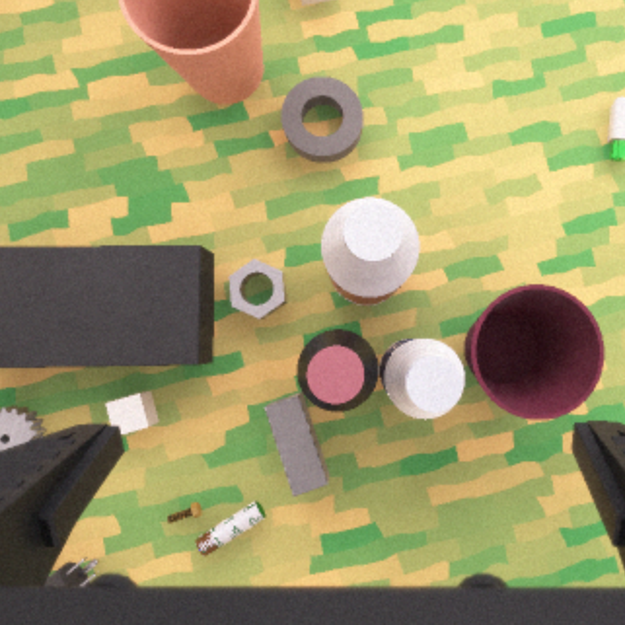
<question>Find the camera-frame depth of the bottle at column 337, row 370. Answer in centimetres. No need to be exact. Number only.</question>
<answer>33</answer>
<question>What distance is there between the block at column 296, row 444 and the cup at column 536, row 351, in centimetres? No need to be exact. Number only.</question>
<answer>19</answer>
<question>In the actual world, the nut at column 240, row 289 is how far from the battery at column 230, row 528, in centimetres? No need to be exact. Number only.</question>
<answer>17</answer>
